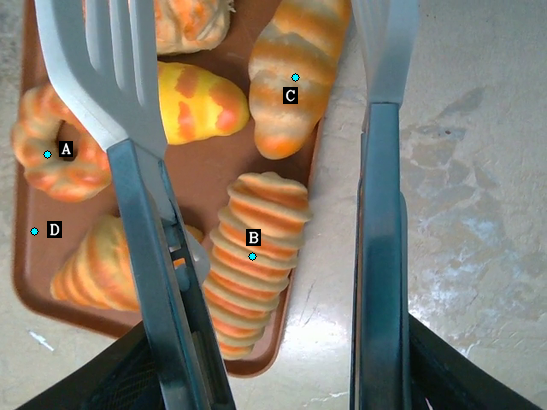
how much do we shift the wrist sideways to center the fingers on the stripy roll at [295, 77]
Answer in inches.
0.4 inches to the right.
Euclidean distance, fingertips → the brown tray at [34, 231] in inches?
Approx. 12.7 inches.
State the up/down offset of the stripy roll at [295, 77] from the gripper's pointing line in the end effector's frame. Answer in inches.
1.8 inches up.
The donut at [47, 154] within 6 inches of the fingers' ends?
No.
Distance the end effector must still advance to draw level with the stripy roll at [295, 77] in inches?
Approx. 6.2 inches.
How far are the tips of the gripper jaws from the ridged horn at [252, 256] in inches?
Approx. 5.3 inches.
